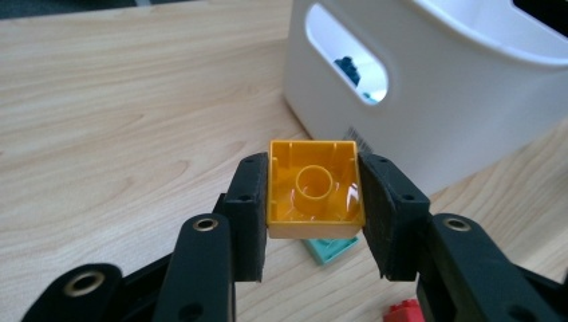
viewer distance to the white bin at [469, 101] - 12.9cm
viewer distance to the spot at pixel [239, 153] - 24.5cm
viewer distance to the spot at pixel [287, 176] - 11.1cm
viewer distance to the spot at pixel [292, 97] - 25.9cm
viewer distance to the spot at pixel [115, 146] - 23.0cm
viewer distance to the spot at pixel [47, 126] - 23.0cm
